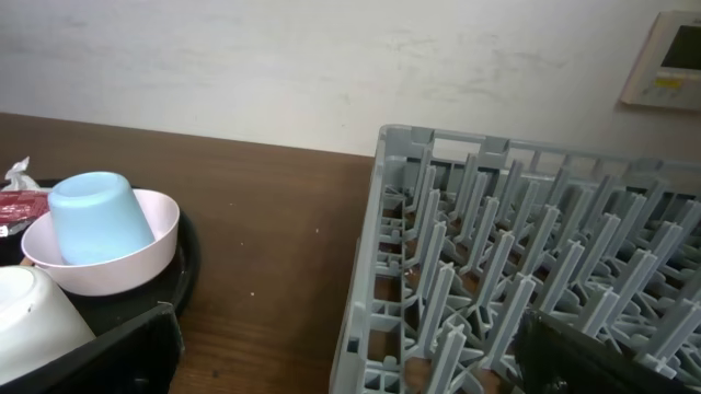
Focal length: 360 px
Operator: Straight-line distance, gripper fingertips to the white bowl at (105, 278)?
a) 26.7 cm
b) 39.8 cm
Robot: a
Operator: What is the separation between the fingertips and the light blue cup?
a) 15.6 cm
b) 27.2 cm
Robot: b
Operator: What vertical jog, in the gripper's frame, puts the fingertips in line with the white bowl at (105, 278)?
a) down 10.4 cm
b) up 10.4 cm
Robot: a
